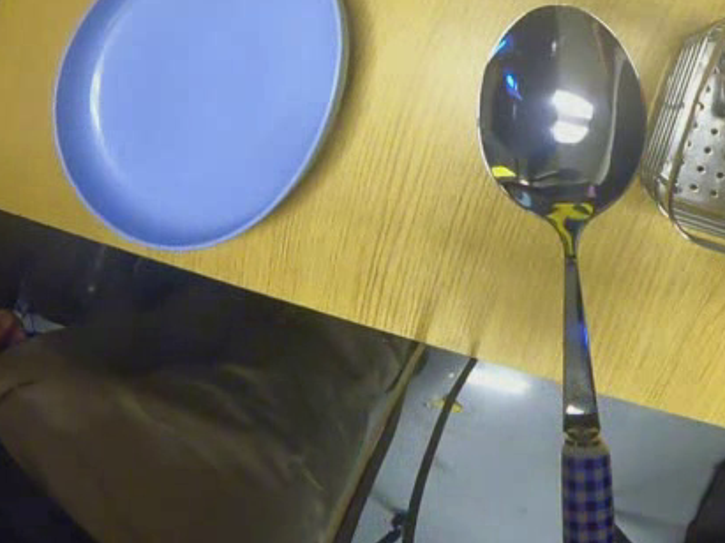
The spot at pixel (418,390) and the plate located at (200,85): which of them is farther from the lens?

the spot at pixel (418,390)

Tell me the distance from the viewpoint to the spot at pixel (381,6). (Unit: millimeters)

roughly 276 mm

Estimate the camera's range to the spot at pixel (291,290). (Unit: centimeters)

roughly 33.9 cm

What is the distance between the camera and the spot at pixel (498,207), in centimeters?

roughly 28.9 cm

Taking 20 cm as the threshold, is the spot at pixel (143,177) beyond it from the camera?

yep

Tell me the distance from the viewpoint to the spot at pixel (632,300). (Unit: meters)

roughly 0.279 m

